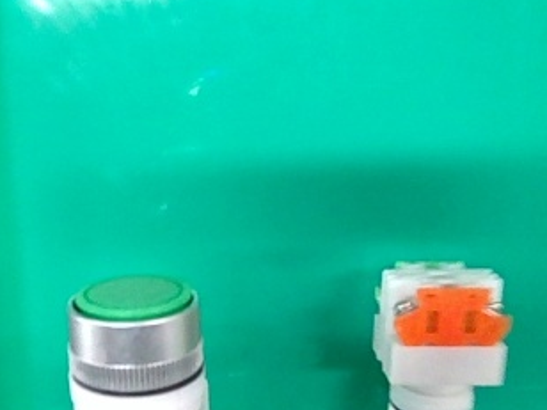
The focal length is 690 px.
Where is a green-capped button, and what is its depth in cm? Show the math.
Position in the image: (125, 299)
Opposite edges: (75, 299), (192, 299)
Size in pixels = 192 - 75 = 117 px
Physical size ≈ 2.4 cm
Distance = focal length · physical size / size in pixels = 690 · 2.4 / 117 = 14.2 cm
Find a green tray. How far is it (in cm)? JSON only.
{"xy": [263, 71], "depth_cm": 23.2}
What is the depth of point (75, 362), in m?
0.141
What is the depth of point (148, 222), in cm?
24.7
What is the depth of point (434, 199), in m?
0.240
